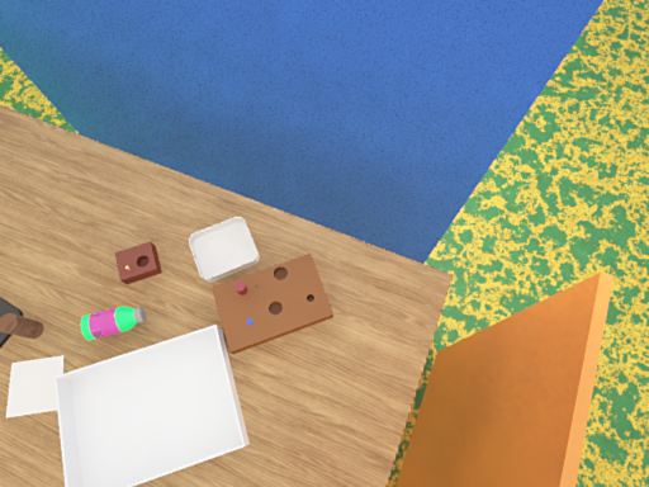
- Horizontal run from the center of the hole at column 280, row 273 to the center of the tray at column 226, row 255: 0.139 m
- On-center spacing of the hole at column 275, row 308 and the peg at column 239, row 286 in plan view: 0.078 m
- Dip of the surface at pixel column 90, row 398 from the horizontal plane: 0 deg
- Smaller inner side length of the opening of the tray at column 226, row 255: 0.107 m
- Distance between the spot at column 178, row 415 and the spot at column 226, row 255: 0.329 m
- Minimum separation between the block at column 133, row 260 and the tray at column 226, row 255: 0.075 m
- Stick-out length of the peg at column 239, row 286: 0.032 m
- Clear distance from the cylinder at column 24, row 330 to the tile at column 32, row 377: 0.043 m
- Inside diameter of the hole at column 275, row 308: 0.027 m
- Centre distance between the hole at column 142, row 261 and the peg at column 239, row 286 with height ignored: 0.223 m
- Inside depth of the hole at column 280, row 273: 0.021 m
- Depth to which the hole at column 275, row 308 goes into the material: 0.021 m
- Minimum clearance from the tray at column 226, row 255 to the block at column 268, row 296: 0.022 m
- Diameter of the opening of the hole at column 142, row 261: 0.026 m
